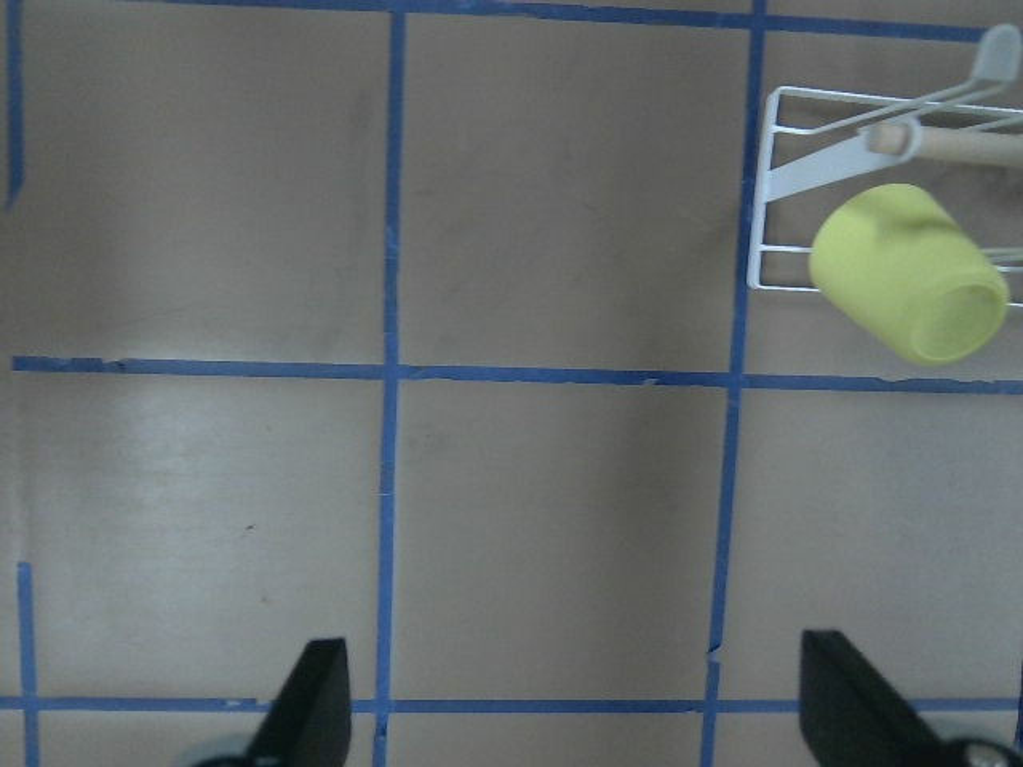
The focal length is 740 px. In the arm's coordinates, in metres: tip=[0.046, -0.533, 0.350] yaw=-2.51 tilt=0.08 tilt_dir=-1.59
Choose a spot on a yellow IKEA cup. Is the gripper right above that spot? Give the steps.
Yellow IKEA cup: pixel (892, 262)
Spot straight below the gripper: (509, 444)
Gap right in the picture ≈ 0.189 m
Gap up in the picture ≈ 0.104 m
Picture right, in the arm's axes = (cos(yaw), sin(yaw)) = (cos(-2.51), sin(-2.51)) = (-0.807, -0.590)
Picture up, in the arm's axes = (-sin(yaw), cos(yaw)) = (0.590, -0.807)
Move = gap right * picture right + gap up * picture up = 0.189 * (-0.807, -0.590) + 0.104 * (0.590, -0.807) = (-0.091, -0.195) m
New position = tip + move = (0.046, -0.533) + (-0.091, -0.195) = (-0.045, -0.728) m
Length of the move = sqrt((-0.091)^2 + (-0.195)^2) = 0.215 m
Lined up (within 0.02 m)? 0.215 >= 0.02, so no
